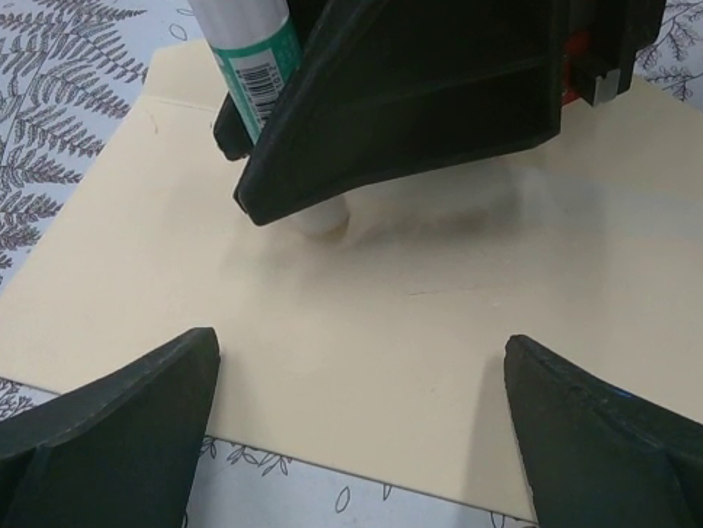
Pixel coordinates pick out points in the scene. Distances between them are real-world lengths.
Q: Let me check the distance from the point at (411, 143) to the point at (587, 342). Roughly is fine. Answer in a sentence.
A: Measured in 3D, the distance from the point at (411, 143) to the point at (587, 342) is 73mm.
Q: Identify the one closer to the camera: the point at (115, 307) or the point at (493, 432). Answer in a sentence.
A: Of the point at (493, 432) and the point at (115, 307), the one nearer the lens is the point at (493, 432).
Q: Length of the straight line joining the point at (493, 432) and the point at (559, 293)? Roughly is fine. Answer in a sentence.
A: The Euclidean distance from the point at (493, 432) to the point at (559, 293) measures 47mm.
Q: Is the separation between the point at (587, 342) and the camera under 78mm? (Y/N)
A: N
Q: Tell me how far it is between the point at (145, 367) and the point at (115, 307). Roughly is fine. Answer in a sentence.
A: From the point at (145, 367) to the point at (115, 307) it is 57mm.
